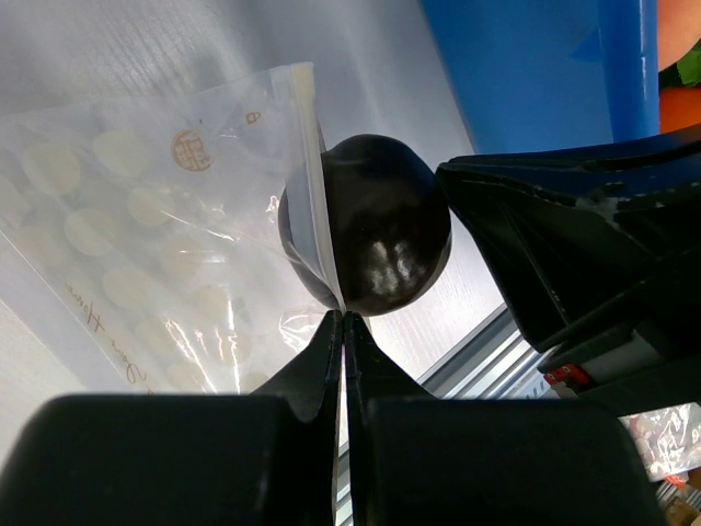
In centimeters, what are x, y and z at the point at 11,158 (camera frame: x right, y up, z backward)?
(-12.8, 4.1, -15.9)

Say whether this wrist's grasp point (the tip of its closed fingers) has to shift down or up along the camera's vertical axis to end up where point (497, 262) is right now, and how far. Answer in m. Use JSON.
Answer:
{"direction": "up", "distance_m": 0.021}

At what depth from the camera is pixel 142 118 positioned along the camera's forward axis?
0.176 meters

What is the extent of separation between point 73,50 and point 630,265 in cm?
19.8

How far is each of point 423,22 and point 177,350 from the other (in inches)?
8.52

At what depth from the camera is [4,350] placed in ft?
0.597

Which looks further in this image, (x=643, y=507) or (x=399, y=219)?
(x=399, y=219)

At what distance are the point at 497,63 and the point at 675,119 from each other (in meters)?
0.136

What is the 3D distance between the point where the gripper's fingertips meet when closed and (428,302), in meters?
0.177

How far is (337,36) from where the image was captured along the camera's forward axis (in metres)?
0.204

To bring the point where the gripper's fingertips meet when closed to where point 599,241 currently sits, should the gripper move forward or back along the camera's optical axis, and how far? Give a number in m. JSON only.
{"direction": "back", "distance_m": 0.035}

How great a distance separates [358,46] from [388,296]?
13.6 cm

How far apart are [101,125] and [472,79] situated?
177mm

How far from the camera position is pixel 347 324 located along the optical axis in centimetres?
13.1

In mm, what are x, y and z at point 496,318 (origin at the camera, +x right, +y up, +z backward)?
(127, -45, -376)

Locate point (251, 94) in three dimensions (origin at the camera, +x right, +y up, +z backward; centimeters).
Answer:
(-4.5, 7.7, -19.1)

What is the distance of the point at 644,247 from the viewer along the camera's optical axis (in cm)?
10.1

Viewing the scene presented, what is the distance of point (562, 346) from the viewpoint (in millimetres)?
138

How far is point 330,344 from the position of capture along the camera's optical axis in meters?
0.111

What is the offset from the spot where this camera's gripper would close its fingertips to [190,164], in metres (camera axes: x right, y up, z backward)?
(-0.071, 0.065, -0.042)

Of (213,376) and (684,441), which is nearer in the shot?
(213,376)

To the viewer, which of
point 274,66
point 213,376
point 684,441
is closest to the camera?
point 274,66

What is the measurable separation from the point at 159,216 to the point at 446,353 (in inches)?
9.82

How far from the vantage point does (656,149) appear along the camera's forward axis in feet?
0.380

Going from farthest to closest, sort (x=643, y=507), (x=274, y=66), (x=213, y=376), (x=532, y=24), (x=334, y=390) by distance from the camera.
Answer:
1. (x=213, y=376)
2. (x=274, y=66)
3. (x=532, y=24)
4. (x=334, y=390)
5. (x=643, y=507)

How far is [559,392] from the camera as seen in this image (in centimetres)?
13.9

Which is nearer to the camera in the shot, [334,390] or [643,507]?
[643,507]
